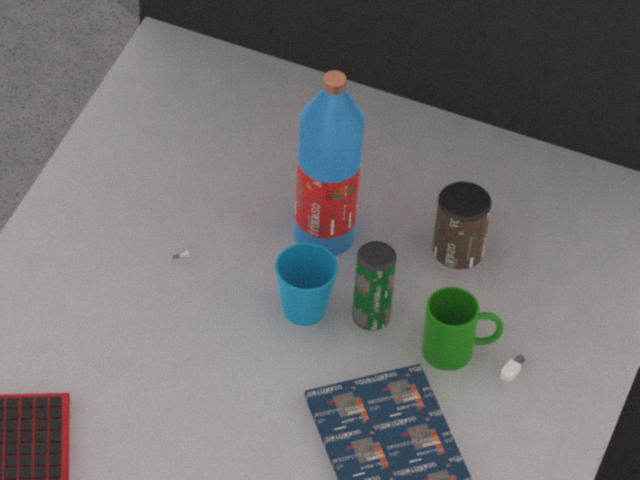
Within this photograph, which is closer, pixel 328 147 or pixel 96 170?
pixel 328 147

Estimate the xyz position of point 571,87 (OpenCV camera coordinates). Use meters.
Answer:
(0.362, -0.219, 3.320)

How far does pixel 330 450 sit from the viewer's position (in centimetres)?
301.3

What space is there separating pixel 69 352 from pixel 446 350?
1.670 ft

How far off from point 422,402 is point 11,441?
544 mm

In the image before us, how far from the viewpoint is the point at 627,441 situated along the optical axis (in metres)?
3.841

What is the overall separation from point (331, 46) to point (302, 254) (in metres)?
0.428

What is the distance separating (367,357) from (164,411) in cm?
28.9

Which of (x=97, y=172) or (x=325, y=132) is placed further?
(x=97, y=172)

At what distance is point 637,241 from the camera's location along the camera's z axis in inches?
129.77

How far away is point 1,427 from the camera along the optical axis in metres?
3.012

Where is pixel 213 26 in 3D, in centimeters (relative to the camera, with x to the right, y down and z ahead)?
(-16.2, -32.6, 351.8)

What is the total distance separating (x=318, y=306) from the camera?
10.279 feet

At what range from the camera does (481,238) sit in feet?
10.530

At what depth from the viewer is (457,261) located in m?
3.230

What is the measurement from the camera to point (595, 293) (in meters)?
3.229
